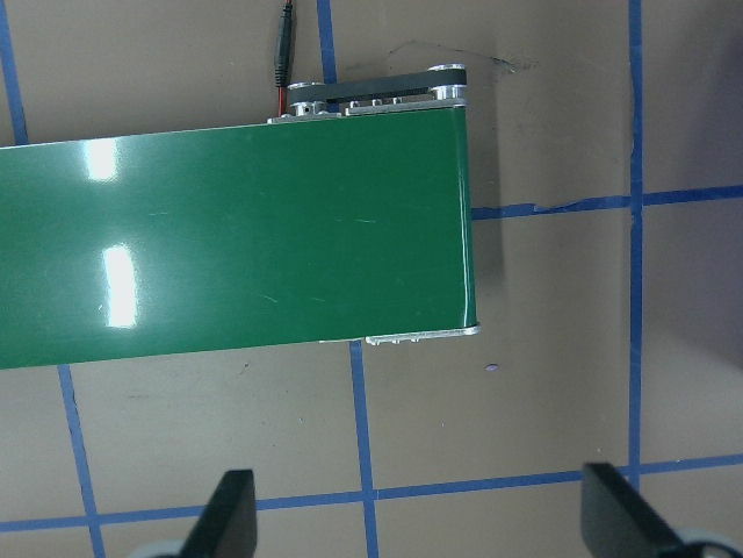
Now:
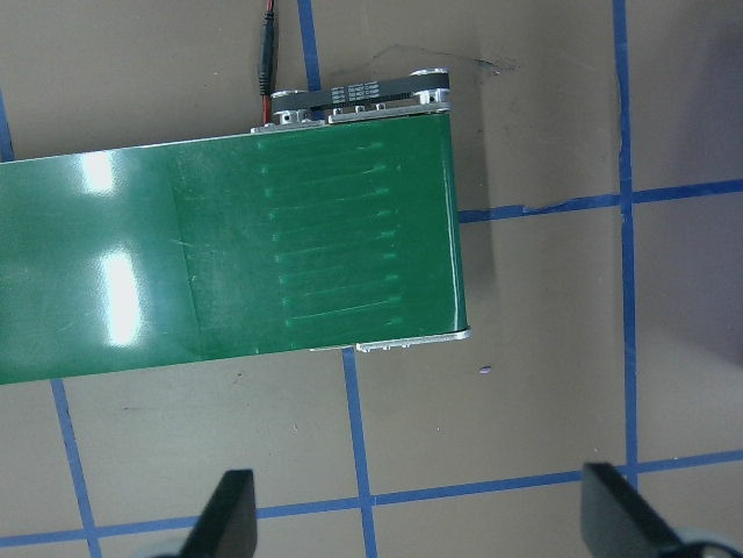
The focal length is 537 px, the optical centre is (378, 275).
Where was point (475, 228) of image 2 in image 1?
[485, 226]
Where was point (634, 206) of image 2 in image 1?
[644, 208]
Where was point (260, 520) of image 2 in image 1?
[261, 514]
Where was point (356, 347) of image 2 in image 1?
[366, 339]
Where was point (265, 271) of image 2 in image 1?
[277, 261]
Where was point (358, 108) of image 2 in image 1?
[374, 102]
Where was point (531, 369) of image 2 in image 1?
[536, 367]
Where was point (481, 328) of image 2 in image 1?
[489, 325]
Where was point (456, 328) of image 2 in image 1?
[466, 324]
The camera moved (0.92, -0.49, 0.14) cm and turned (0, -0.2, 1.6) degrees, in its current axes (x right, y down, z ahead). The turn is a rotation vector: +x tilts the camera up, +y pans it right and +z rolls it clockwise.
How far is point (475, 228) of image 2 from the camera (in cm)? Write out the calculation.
In image 1: (485, 226)
Lens distortion: small
With the camera's turn undone = (485, 226) rotated by (0, 0.2, -1.6) degrees = (486, 223)
Disparity in x = 486 - 475 = 11 px
Pixels from centre = 486 - 378 = 108 px
Depth = (focal length × move right - pixels from centre × move ahead) / disparity = (537 × 0.92 - 108 × 0.14) / 11 = (494.04 - 15.12) / 11 = 478.92 / 11 = 43.5 cm
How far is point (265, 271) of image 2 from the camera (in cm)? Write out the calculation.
In image 1: (277, 261)
Lens distortion: small
With the camera's turn undone = (277, 261) rotated by (0, 0.2, -1.6) degrees = (279, 264)
Disparity in x = 279 - 265 = 14 px
Pixels from centre = 279 - 378 = -99 px
Depth = (focal length × move right - pixels from centre × move ahead) / disparity = (537 × 0.92 - (-99) × 0.14) / 14 = (494.04 - (-13.86)) / 14 = 507.9 / 14 = 36.3 cm
